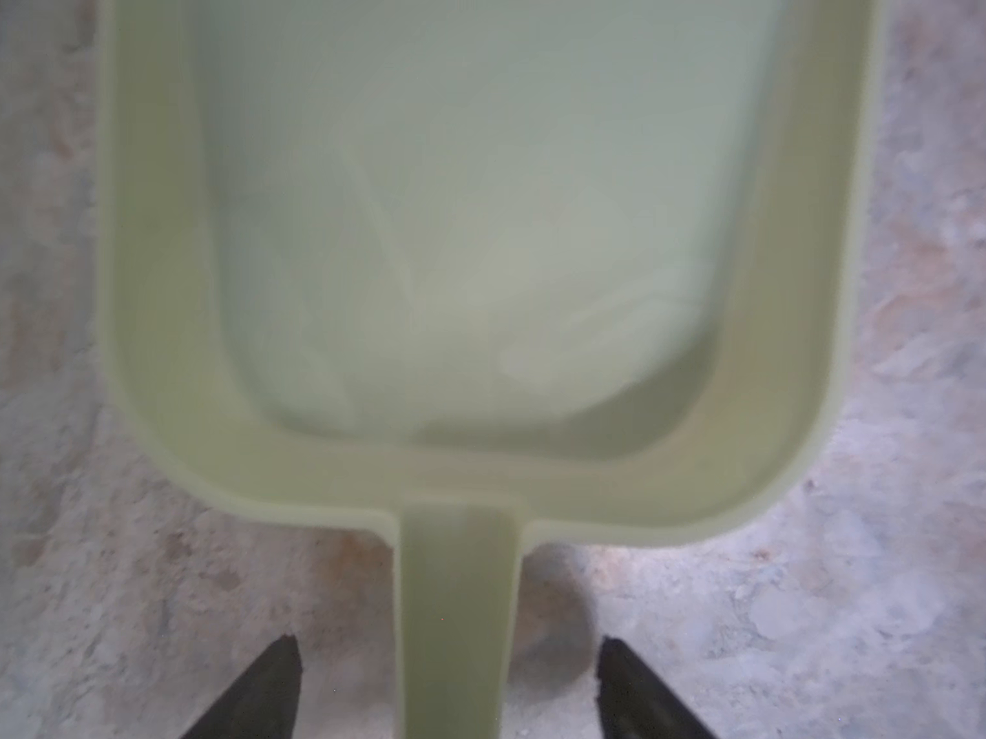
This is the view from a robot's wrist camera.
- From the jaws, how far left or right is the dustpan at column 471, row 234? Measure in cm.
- Right: 0.6 centimetres.
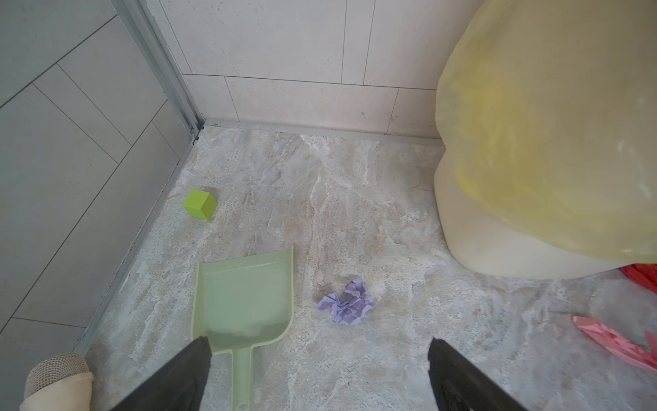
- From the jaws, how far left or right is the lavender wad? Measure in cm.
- Right: 3.8 centimetres.
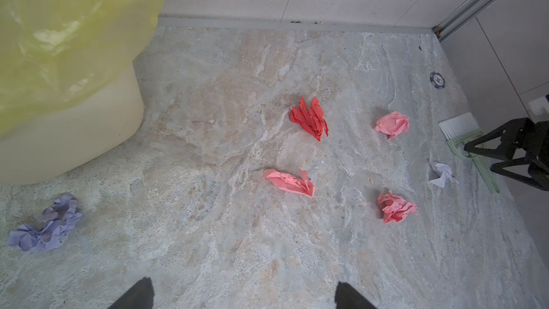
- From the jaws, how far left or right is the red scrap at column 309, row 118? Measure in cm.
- Right: 11.3 centimetres.
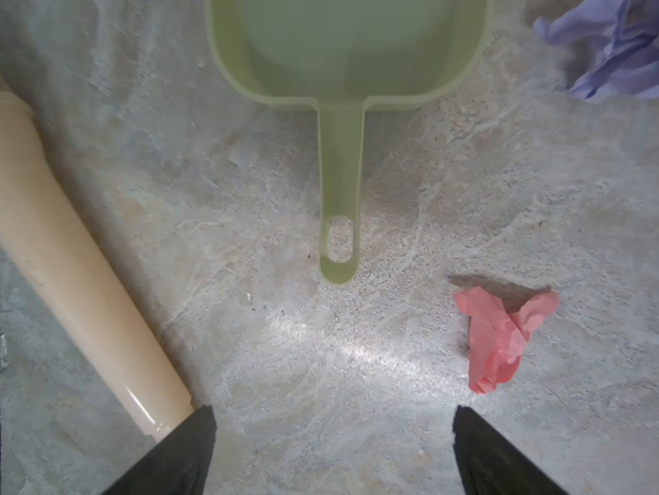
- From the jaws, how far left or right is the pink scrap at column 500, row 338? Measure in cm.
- Right: 9.0 centimetres.
